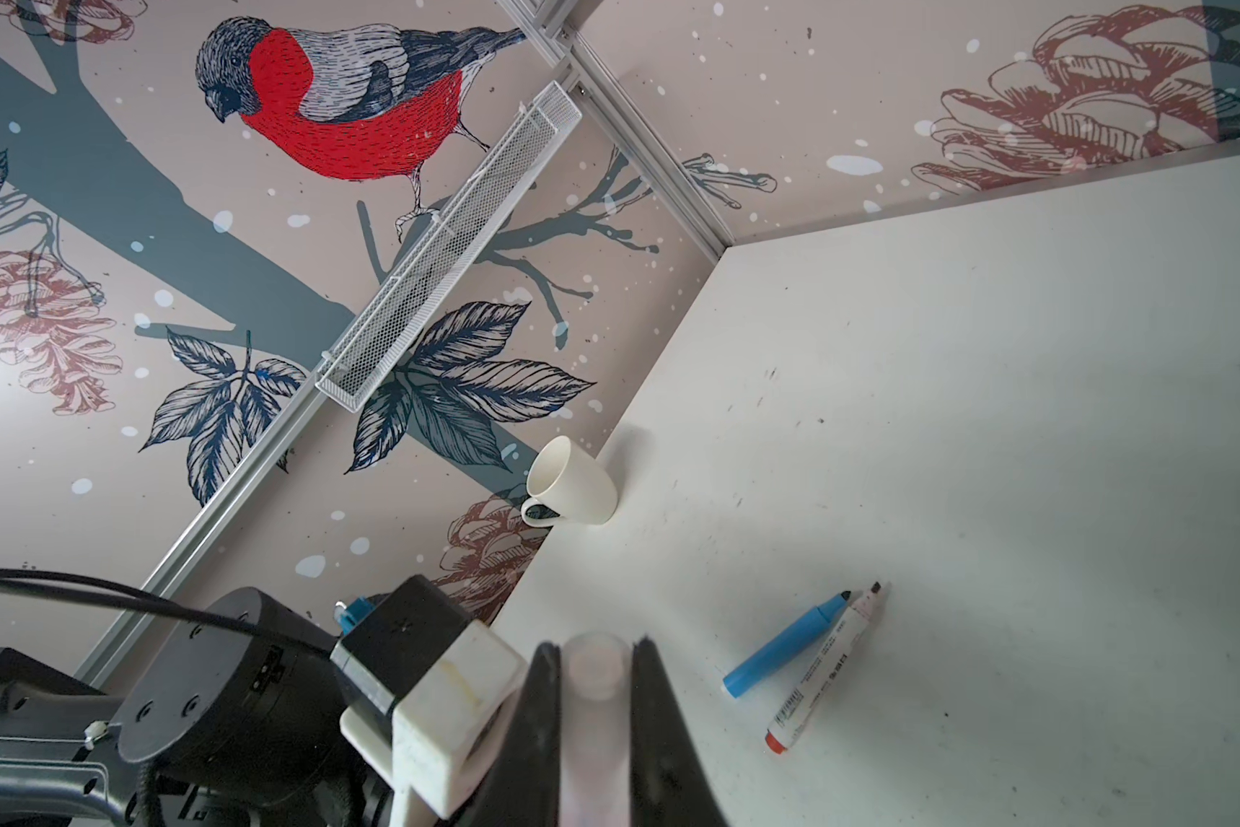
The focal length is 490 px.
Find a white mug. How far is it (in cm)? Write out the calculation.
Position in the image: (570, 486)
Edges: (527, 482), (610, 479)
Size in the image = sqrt((610 - 527)^2 + (482 - 479)^2) = 83 px
Physical size: about 10.8 cm
Depth = focal length * physical size / size in the image = 490 * 10.8 / 83 = 63.8 cm
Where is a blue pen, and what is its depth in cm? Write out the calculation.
Position in the image: (811, 626)
Edges: (728, 690), (849, 597)
Size in the image = sqrt((849 - 728)^2 + (690 - 597)^2) = 153 px
Physical size: about 11.5 cm
Depth = focal length * physical size / size in the image = 490 * 11.5 / 153 = 36.8 cm
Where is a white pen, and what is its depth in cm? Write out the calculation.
Position in the image: (787, 726)
Edges: (771, 750), (877, 582)
Size in the image = sqrt((877 - 771)^2 + (750 - 582)^2) = 199 px
Physical size: about 13.3 cm
Depth = focal length * physical size / size in the image = 490 * 13.3 / 199 = 32.7 cm
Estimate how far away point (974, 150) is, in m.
0.50
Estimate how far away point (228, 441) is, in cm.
59.0
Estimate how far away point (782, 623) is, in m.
0.39
